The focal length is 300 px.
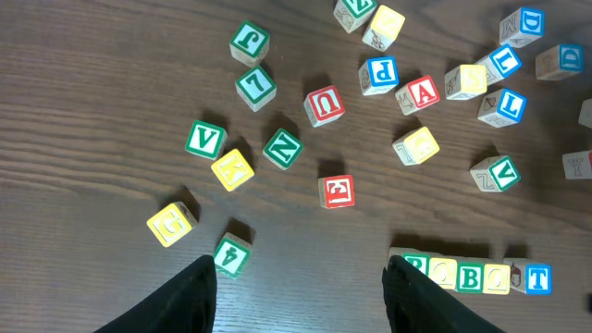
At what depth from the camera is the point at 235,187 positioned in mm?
286

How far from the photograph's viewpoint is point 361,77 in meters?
0.33

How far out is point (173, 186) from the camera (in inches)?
12.03

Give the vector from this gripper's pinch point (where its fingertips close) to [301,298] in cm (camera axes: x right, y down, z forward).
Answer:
(0.4, 10.4, 21.8)

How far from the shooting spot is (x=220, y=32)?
0.32 metres

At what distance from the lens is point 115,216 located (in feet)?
0.97

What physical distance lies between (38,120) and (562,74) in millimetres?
570

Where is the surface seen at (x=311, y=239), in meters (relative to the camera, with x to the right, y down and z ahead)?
(0.013, 0.077, 0.319)

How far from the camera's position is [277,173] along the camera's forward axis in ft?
1.05

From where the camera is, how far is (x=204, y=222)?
12.08 inches

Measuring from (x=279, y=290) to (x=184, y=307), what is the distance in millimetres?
259

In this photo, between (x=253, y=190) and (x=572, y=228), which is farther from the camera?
(x=572, y=228)

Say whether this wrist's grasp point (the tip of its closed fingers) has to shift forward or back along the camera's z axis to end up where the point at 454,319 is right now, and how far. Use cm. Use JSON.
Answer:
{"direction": "back", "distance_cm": 3.7}

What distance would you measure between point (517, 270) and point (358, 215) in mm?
183

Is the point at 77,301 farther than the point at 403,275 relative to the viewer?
Yes

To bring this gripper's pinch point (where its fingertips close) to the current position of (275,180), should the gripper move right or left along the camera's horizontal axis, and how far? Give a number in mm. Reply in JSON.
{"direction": "left", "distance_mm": 24}

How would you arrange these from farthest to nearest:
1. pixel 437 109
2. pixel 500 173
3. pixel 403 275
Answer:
pixel 437 109 → pixel 500 173 → pixel 403 275

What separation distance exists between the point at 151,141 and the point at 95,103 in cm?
6.8

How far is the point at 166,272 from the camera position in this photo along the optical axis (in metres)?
0.30

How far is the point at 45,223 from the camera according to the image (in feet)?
0.95

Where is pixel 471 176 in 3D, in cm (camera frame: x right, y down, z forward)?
(20.0, 1.1, 34.6)

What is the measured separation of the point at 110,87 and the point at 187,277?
0.30 m

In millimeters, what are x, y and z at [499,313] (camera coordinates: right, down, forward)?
(230, 167, 339)

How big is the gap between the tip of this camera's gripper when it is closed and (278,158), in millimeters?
200

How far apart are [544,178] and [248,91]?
0.36m

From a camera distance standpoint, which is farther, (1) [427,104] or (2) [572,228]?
(2) [572,228]

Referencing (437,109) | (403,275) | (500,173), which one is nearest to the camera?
(403,275)
